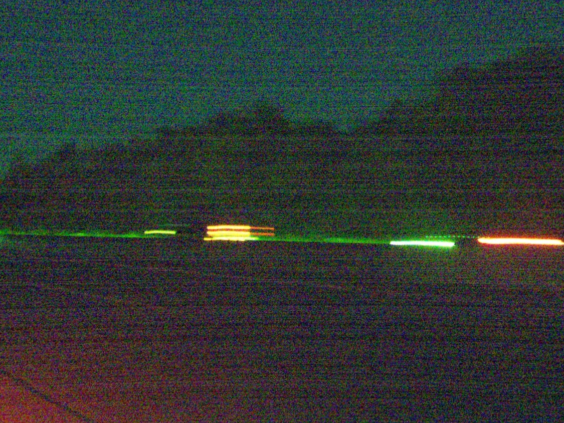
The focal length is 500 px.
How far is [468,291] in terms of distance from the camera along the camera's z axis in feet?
32.8

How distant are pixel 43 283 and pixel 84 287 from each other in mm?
1708

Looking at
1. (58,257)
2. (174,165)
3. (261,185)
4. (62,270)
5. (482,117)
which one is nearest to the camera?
(62,270)

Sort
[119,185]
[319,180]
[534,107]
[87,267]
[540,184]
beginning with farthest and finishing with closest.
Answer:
[119,185]
[319,180]
[534,107]
[540,184]
[87,267]

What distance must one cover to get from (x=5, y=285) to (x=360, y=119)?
54207mm

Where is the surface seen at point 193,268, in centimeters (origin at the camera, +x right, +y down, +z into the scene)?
(-288, 180, 1648)

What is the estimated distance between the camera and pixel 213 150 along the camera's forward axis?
5099 cm

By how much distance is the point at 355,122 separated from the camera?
58547 mm

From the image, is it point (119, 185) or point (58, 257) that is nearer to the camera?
point (58, 257)

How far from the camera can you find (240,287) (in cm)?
1144

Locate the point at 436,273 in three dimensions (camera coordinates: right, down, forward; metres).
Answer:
(3.51, 1.36, 11.16)

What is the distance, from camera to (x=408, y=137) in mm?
38459

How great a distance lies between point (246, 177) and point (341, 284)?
3960 centimetres

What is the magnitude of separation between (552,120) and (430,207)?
974 cm

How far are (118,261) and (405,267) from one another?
12902mm

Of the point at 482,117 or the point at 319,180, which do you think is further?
the point at 319,180

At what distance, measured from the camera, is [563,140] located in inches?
1106

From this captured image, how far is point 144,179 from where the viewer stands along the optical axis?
60.5m

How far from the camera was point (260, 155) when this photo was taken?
48055 mm

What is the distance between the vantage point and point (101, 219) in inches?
2673

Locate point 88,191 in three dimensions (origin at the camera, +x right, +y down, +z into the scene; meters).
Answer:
(-27.62, -2.77, 72.96)

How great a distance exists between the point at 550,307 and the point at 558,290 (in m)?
1.69

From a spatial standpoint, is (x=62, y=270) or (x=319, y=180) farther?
(x=319, y=180)
